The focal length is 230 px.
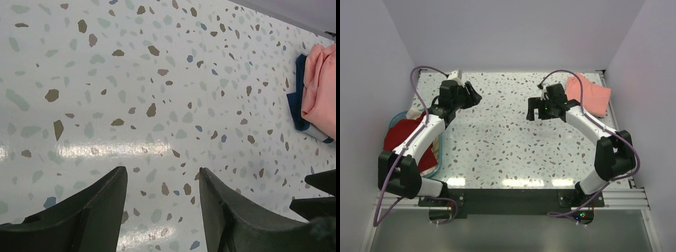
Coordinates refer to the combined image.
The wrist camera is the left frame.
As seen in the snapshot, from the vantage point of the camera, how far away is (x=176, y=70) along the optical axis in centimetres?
40.4

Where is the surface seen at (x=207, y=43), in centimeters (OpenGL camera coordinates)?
(7.6, 15.8, -44.9)

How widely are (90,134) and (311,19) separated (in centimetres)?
65.0

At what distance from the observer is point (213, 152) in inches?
16.11

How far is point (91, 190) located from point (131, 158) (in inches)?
9.34

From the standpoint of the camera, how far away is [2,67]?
285 millimetres

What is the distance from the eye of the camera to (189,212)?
14.42 inches

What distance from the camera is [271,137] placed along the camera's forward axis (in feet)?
1.603

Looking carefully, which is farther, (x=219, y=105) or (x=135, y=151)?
(x=219, y=105)

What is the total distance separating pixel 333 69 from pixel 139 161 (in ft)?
1.631

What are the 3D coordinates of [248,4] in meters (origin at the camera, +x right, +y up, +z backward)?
(0.184, 0.277, -0.530)

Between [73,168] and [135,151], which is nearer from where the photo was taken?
[73,168]

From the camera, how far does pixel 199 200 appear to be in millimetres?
377

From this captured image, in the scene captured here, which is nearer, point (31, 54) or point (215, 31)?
point (31, 54)

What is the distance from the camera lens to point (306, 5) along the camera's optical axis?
560mm

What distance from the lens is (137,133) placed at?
0.349 meters

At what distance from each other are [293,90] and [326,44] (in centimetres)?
25.8

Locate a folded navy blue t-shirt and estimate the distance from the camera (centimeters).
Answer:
(297,102), 53.6 centimeters
